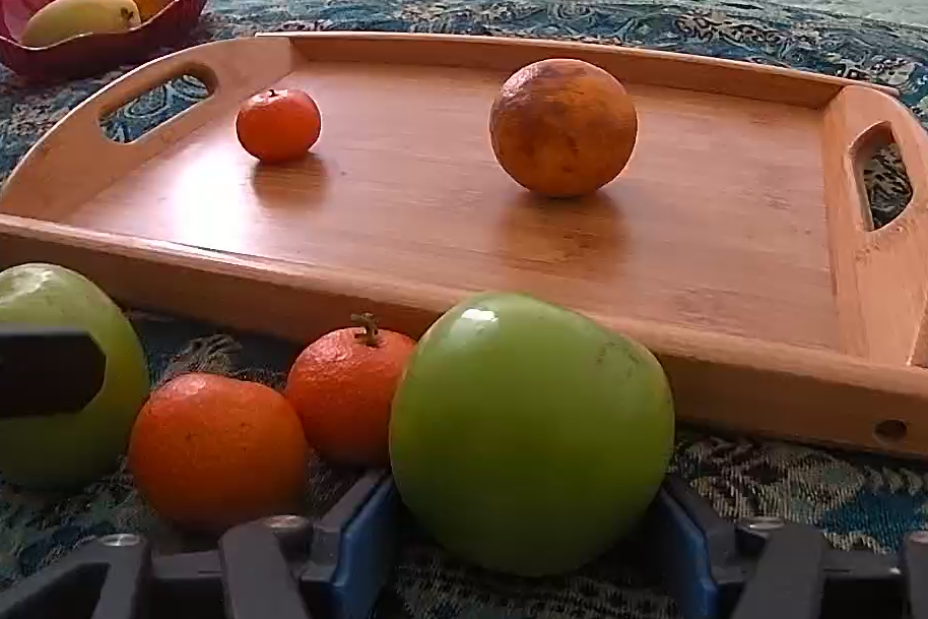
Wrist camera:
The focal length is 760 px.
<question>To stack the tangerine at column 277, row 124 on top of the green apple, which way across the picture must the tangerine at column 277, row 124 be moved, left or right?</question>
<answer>Right.</answer>
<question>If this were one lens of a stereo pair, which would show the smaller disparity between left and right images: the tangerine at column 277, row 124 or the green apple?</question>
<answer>The tangerine.</answer>
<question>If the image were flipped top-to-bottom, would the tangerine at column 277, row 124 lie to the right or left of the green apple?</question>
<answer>Left.</answer>
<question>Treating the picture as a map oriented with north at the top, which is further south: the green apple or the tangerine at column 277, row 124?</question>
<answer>The green apple.</answer>
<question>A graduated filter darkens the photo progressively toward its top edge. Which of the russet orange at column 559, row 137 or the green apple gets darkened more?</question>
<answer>The russet orange.</answer>
